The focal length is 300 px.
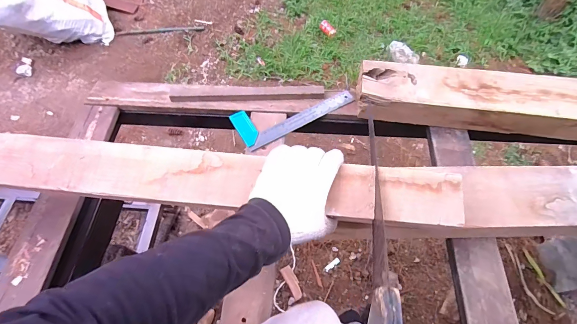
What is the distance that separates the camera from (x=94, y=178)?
44.8 centimetres

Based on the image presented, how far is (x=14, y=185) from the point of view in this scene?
45.5cm

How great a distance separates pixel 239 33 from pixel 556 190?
1906mm

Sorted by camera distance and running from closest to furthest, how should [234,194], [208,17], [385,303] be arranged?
[385,303] < [234,194] < [208,17]

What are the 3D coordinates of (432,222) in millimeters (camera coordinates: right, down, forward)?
(201, 84, 420)

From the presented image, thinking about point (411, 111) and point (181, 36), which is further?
point (181, 36)

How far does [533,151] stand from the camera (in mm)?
1784

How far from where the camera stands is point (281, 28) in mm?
2078

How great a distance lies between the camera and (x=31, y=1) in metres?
1.68

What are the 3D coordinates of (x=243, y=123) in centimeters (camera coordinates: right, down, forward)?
(-10.8, -9.3, 73.5)

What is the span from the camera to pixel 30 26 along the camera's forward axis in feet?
5.51

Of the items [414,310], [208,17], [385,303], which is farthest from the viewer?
[208,17]

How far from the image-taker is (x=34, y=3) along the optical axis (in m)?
1.69

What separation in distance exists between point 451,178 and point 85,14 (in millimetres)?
2271

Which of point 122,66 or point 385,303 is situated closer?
point 385,303

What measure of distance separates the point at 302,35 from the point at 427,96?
61.31 inches

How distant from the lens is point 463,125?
2.362ft

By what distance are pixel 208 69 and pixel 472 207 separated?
5.523ft

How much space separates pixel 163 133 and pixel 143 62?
1.857ft

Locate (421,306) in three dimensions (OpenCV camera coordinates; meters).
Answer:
(0.569, 0.619, 1.286)

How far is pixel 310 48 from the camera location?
200.0 cm

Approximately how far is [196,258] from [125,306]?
0.07 m

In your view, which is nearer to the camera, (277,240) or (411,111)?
(277,240)
